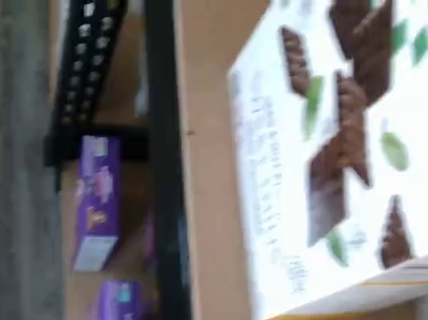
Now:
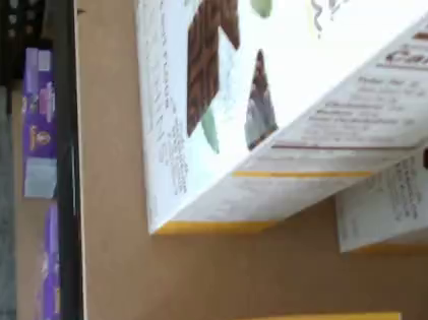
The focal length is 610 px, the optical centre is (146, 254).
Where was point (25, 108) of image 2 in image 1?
[82, 190]
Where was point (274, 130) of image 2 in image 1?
[412, 257]
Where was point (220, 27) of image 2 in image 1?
[348, 168]
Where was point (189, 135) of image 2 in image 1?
[309, 247]
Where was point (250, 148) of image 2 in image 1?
[385, 268]
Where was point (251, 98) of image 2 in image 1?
[387, 230]
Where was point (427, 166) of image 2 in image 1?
out of view
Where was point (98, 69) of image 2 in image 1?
[203, 181]
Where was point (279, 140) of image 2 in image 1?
[412, 264]
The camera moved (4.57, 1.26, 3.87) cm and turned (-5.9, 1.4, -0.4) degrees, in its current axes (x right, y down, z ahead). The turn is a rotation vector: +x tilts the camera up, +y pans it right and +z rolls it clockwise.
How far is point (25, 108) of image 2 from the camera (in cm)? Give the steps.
Match in image 1: (82, 190)
Lens distortion: small
Corrected for the turn = (82, 190) rotated by (5.9, -1.4, 0.4) degrees = (66, 125)
Disparity in x = 66 - 25 = 41 px
Pixels from centre = 66 - 146 = -80 px
Depth = (focal length × move right - pixels from centre × move ahead) / disparity = (610 × 4.57 - (-80) × 3.87) / 41 = (2787.7 - (-309.6)) / 41 = 3097.3 / 41 = 75.5 cm
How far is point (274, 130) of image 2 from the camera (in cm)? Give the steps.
Match in image 1: (412, 257)
Lens distortion: small
Corrected for the turn = (412, 257) rotated by (5.9, -1.4, 0.4) degrees = (396, 196)
Disparity in x = 396 - 274 = 122 px
Pixels from centre = 396 - 146 = 250 px
Depth = (focal length × move right - pixels from centre × move ahead) / disparity = (610 × 4.57 - 250 × 3.87) / 122 = (2787.7 - 967.5) / 122 = 1820.2 / 122 = 14.9 cm
